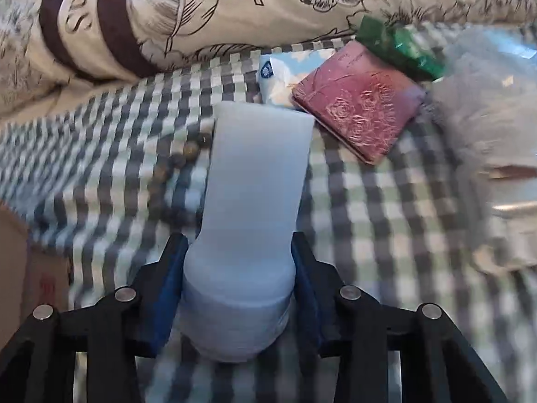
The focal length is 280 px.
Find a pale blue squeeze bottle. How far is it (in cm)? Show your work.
Location: (253, 194)
Endpoints: (200, 228), (291, 239)
Size in the image = √((291 - 200)² + (239 - 228)²) = 92 px
Actual size ≈ 3.2 cm
Distance from the camera = focal length × actual size / size in the image = 280 × 3.2 / 92 = 9.7 cm
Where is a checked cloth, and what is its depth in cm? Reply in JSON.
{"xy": [362, 222], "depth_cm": 12.5}
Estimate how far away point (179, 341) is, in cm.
11.3
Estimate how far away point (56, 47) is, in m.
0.252
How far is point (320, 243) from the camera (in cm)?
12.5
